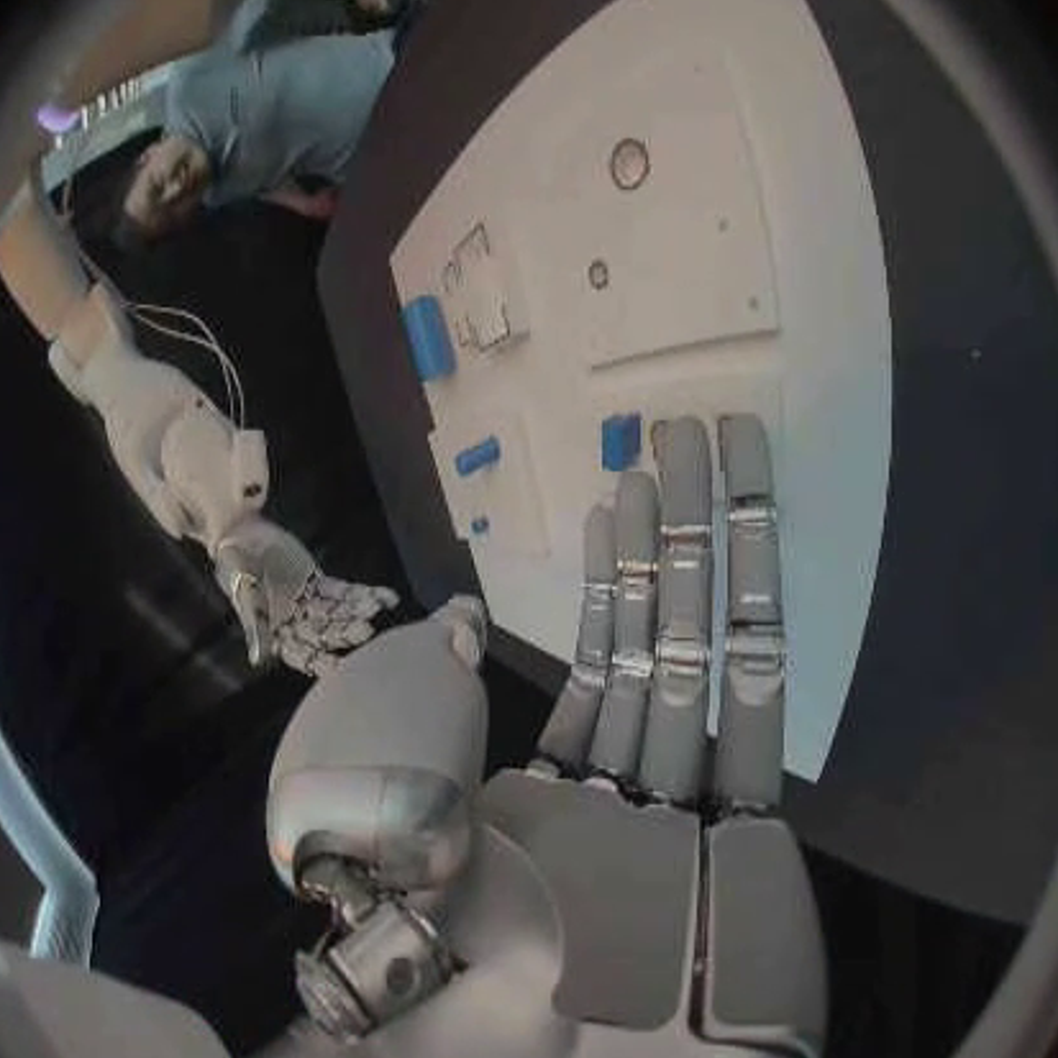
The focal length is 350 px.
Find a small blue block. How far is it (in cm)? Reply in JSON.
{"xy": [426, 329], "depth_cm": 26.5}
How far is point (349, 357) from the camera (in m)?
0.486
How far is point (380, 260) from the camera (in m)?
0.321
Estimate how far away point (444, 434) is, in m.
0.344
